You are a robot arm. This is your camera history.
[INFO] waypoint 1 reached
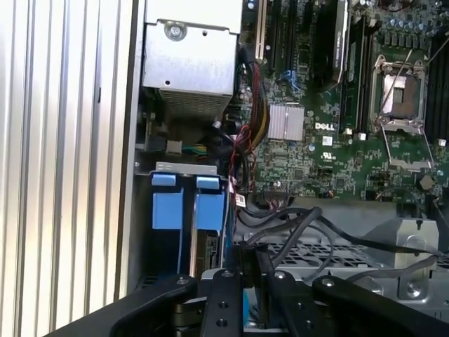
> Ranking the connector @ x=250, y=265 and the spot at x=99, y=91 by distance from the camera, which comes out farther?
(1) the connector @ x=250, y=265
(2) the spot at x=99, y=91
2
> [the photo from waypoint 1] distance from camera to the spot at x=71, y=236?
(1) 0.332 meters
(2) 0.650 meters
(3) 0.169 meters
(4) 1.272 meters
1
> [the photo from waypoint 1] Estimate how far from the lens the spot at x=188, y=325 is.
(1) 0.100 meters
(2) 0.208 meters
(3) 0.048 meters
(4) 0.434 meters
1
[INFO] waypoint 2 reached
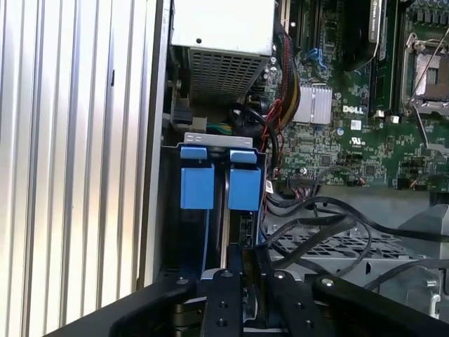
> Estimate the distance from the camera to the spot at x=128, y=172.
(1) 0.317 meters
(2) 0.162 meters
1
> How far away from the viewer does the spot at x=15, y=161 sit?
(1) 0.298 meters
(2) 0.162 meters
1
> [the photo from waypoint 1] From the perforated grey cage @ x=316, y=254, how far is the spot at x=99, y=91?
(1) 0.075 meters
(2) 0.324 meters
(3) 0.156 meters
2
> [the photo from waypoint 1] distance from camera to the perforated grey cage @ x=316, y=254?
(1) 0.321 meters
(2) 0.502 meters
1
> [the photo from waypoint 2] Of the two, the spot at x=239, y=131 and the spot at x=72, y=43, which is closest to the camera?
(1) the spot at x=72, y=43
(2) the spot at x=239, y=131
2
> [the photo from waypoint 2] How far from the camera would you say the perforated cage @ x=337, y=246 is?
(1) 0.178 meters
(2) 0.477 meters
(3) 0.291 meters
3
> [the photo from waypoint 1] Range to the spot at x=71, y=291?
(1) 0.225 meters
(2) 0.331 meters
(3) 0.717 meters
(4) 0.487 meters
2
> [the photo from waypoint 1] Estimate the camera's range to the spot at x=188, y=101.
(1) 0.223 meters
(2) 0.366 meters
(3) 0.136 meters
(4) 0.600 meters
1
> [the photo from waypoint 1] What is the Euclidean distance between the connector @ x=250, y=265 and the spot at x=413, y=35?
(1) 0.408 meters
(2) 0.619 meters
1
